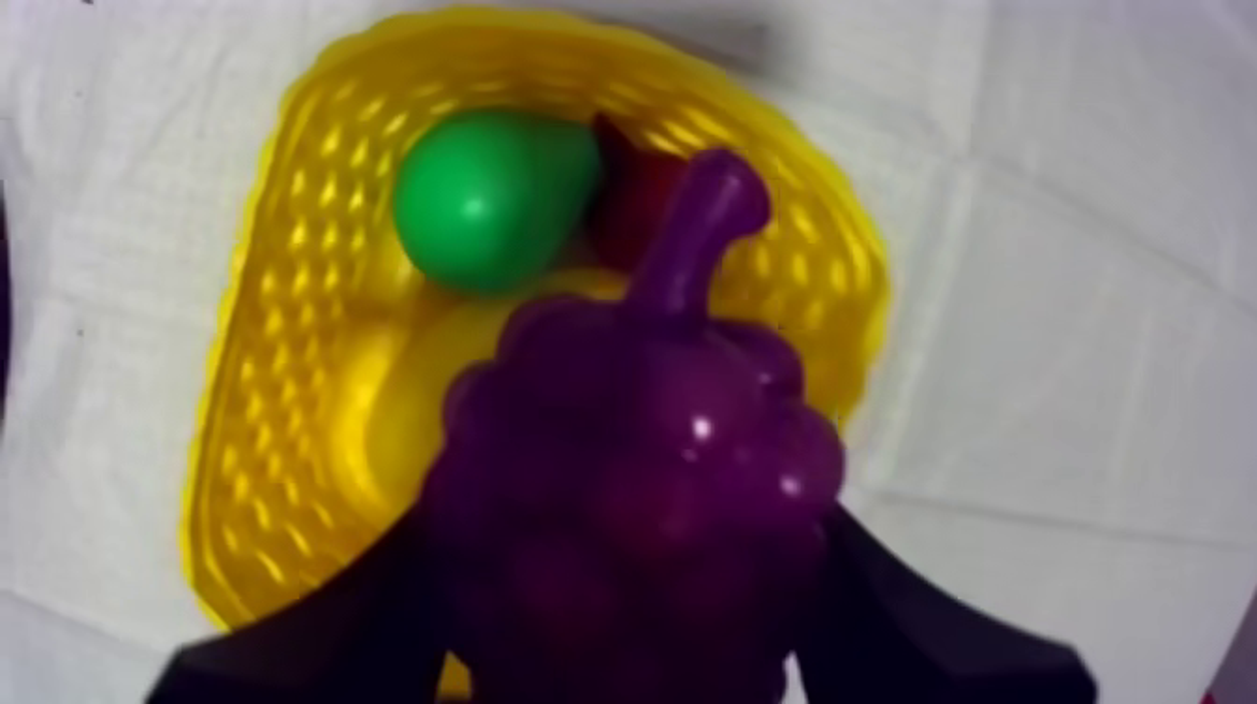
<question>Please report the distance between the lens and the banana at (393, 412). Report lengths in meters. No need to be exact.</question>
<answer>Roughly 0.26 m from the viewpoint.</answer>
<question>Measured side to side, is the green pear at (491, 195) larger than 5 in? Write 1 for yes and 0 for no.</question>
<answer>0</answer>
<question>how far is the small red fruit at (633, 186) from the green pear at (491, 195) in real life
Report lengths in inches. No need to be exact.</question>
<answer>I'd say 2 in.</answer>
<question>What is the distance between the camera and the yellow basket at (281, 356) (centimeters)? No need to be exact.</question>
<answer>I'd say 21 cm.</answer>
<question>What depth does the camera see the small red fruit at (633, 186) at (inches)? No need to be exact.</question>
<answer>Roughly 10 in.</answer>
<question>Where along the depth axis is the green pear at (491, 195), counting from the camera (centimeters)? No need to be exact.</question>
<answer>Estimated at 22 cm.</answer>
